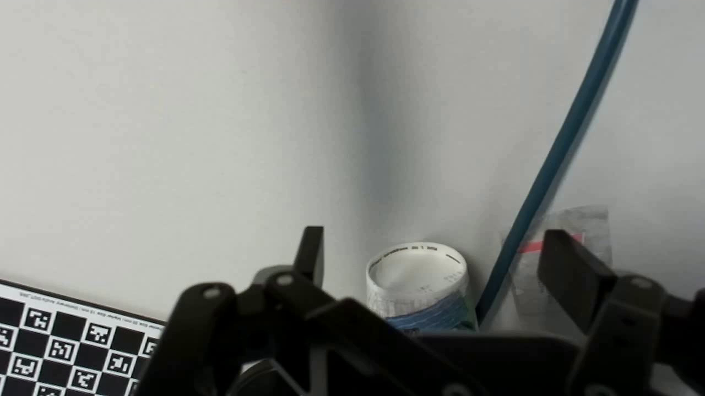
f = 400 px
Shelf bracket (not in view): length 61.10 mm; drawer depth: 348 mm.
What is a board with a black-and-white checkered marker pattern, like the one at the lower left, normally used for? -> Calibrating cameras
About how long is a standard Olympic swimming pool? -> 50 metres
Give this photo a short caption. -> Gripper above a white surface with scattered items
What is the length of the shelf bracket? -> The shelf bracket is 61.10 mm long.
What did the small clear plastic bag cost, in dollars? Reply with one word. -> Unknown
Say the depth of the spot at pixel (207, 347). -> 8.8 centimetres.
